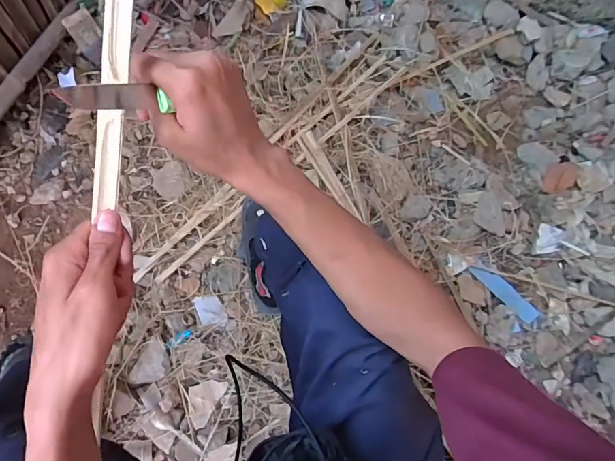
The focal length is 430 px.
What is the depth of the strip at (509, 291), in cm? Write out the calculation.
Edges: (473, 265), (536, 322)
Physical size ≈ 20.1 cm
Size in pixels = √((536 - 473)² + (322 - 265)²) = 85 px
Distance from the camera = focal length · physical size / size in pixels = 430 · 20.1 / 85 = 101.7 cm
